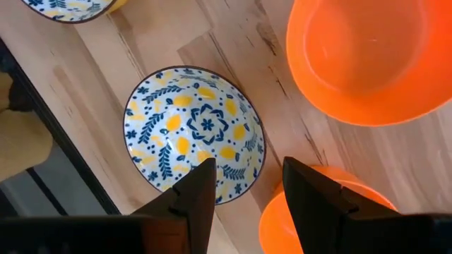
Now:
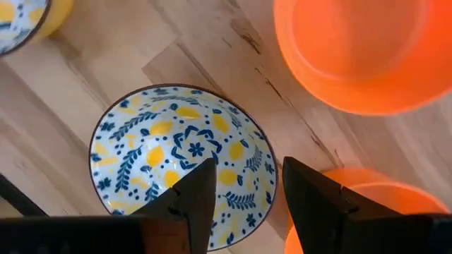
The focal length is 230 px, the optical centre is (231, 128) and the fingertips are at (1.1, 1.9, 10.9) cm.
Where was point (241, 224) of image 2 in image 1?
[229, 190]
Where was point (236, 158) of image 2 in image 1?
[238, 138]
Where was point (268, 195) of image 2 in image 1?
[255, 171]
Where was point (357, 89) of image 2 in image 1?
[349, 101]
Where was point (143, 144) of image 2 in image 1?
[165, 111]
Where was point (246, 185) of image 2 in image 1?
[241, 162]
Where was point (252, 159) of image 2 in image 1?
[250, 141]
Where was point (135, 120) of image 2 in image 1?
[164, 90]
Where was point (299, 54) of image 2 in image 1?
[307, 62]
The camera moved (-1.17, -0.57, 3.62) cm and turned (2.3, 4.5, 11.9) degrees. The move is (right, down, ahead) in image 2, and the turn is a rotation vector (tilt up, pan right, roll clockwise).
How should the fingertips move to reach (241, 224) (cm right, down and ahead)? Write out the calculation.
Same point in image 1: (229, 190)
Lens distortion: small
With the camera's turn undone = (229, 190) rotated by (-2.3, -4.5, -11.9) degrees = (225, 201)
Disparity in y = 201 - 224 = -23 px
Pixels from centre = 201 - 128 = 73 px
Depth = (focal length * move down - pixels from centre * move ahead) / disparity = (230 * (-0.57) - 73 * 3.62) / (-23) = (-131.1 - 264.26) / (-23) = -395.36 / (-23) = 17.2 cm
Right of the camera = (x - centre x) * depth / focal length = (241 - 231) * 17.2 / 230 = 0.7 cm
Down from the camera = (y - centre y) * depth / focal length = (224 - 128) * 17.2 / 230 = 7.2 cm
Offset = (right, down, depth) - fingertips = (0.7, 7.2, 17.2) - (1.1, 1.9, 10.9) = (-0.4, 5.3, 6.3) cm
Would the fingertips close on that exact spot? no
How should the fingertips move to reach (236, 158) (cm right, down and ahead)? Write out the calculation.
Same point in image 1: (238, 138)
Lens distortion: small
With the camera's turn undone = (238, 138) rotated by (-2.3, -4.5, -11.9) degrees = (223, 147)
Disparity in x = 223 - 236 = -13 px
Pixels from centre = 223 - 231 = -8 px
Depth = (focal length * move right - pixels from centre * move ahead) / disparity = (230 * (-1.17) - (-8) * 3.62) / (-13) = (-269.1 - (-28.96)) / (-13) = -240.14 / (-13) = 18.5 cm
Right of the camera = (x - centre x) * depth / focal length = (236 - 231) * 18.5 / 230 = 0.4 cm
Down from the camera = (y - centre y) * depth / focal length = (158 - 128) * 18.5 / 230 = 2.4 cm
Offset = (right, down, depth) - fingertips = (0.4, 2.4, 18.5) - (1.1, 1.9, 10.9) = (-0.7, 0.5, 7.6) cm
Would the fingertips close on that exact spot? no
